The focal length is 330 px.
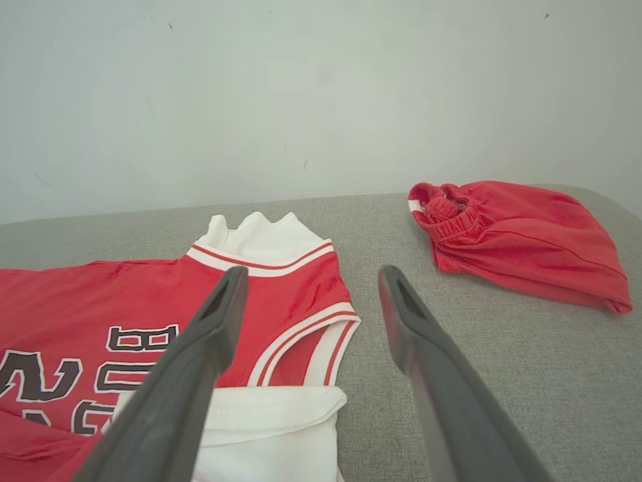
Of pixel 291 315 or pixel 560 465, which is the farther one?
pixel 291 315

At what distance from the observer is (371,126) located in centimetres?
56.5

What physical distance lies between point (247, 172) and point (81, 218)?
28.0 cm

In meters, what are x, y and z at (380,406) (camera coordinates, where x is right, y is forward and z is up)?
(0.038, 0.210, -0.106)

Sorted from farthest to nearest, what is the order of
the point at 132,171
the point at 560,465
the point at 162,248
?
the point at 132,171 → the point at 162,248 → the point at 560,465

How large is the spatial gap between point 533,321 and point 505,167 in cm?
42.1

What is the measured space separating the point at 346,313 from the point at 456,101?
1.461 ft

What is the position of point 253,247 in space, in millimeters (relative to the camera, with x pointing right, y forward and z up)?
(-70, 338, -7)

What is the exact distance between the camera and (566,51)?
0.480 m

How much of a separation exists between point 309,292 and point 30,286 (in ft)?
0.986

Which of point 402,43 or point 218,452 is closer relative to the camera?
point 218,452

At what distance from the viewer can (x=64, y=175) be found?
666 mm

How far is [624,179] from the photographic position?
1.895ft

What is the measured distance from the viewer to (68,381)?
0.796 ft

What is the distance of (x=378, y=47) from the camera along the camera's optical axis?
499 millimetres

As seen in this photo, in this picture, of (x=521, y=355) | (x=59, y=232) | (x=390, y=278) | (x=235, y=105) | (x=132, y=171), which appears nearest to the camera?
(x=390, y=278)

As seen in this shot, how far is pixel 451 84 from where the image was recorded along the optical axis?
519 mm

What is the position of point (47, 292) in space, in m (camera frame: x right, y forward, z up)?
(-0.277, 0.327, -0.052)

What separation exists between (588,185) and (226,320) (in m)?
0.732

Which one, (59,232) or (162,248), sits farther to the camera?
(59,232)

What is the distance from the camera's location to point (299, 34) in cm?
49.6

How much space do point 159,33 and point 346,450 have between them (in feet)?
2.015

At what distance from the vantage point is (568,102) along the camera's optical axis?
517 millimetres
